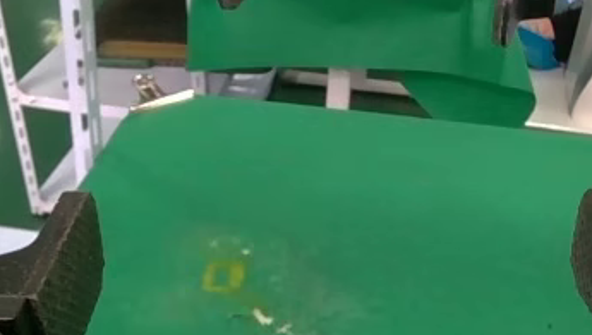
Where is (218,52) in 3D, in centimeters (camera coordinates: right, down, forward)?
(-15.1, -22.4, 145.5)

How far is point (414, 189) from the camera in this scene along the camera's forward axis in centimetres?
72.1

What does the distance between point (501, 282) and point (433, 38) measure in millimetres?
825

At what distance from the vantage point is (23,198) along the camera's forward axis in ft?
6.058

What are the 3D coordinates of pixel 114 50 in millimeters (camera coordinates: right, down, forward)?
(-415, -266, 1692)

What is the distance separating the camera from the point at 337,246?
0.639m

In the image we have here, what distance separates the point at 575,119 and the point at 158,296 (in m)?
1.586

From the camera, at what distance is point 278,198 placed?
69.0 centimetres

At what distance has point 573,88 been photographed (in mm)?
1929

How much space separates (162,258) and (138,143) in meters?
0.177

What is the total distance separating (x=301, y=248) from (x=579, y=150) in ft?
1.165

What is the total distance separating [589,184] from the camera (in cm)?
74.8

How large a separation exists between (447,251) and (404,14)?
0.800 meters

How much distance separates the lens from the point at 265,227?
653mm

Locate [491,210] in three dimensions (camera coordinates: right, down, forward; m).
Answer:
(0.182, 0.040, 0.700)

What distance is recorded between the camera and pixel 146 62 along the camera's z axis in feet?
5.733

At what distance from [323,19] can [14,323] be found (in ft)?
4.326

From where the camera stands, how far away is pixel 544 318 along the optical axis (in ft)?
1.913
